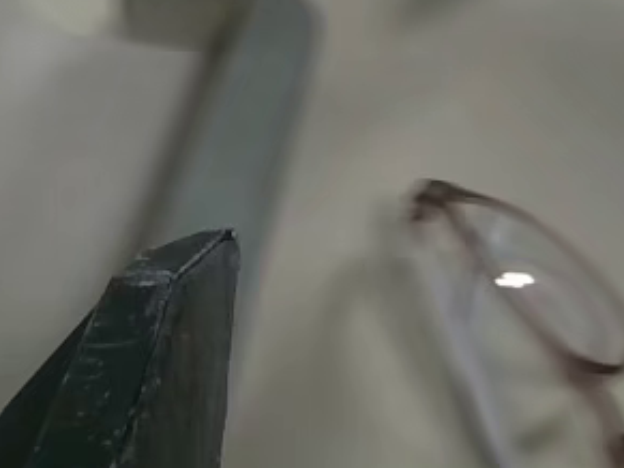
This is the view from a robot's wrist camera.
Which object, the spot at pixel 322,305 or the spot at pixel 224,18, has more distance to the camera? the spot at pixel 224,18
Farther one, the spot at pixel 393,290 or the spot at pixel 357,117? the spot at pixel 357,117
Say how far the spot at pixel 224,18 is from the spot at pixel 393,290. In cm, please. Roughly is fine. around 9 centimeters
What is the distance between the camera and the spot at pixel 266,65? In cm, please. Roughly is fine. around 21 centimeters
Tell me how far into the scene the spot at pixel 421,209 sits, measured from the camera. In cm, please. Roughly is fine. around 21 centimeters
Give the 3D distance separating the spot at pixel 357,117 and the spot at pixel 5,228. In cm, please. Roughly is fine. around 9 centimeters
